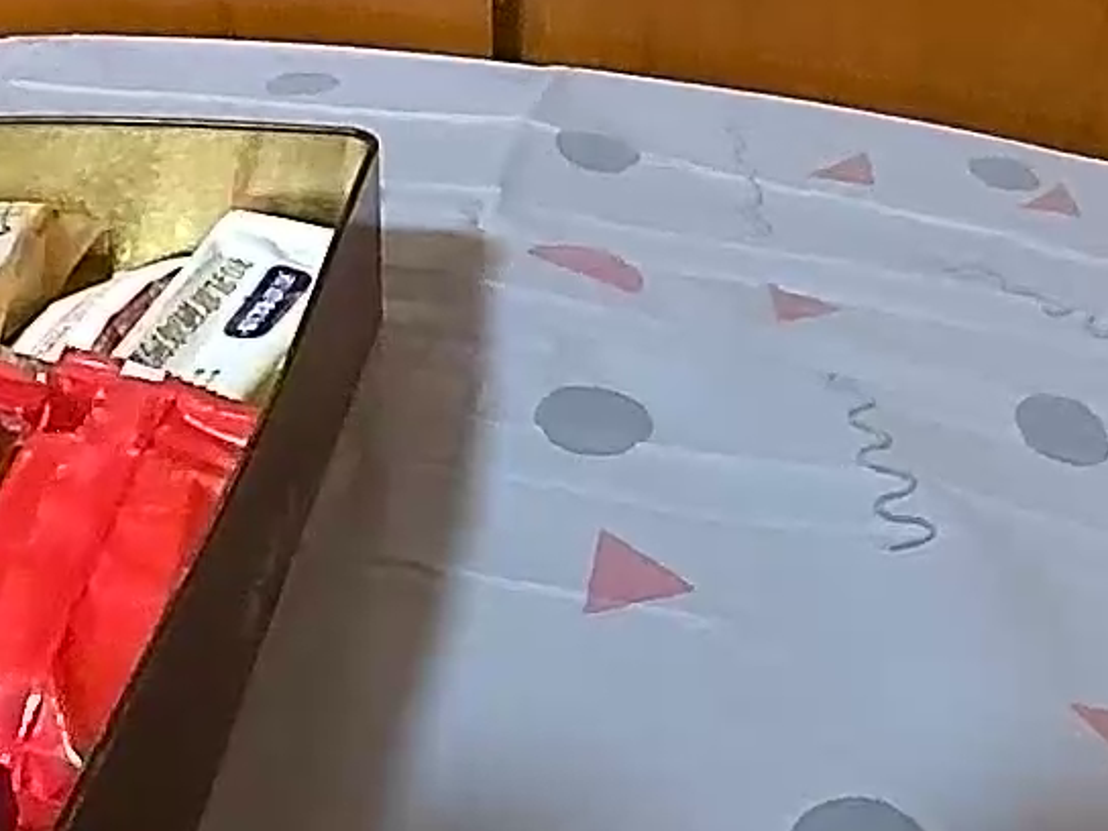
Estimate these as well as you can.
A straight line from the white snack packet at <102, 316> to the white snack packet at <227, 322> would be 3.5 cm long.
